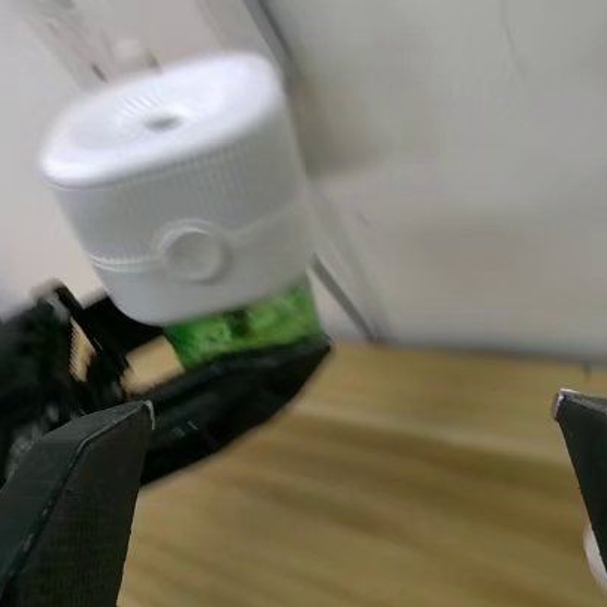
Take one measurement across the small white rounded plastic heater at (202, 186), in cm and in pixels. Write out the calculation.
Real size ≈ 5.2 cm
Edges: (72, 220), (300, 162)
Apparent size = √((300 - 72)² + (220 - 162)²) = 235 px
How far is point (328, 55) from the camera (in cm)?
22.3
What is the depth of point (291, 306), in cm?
15.2
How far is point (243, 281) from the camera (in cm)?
13.8
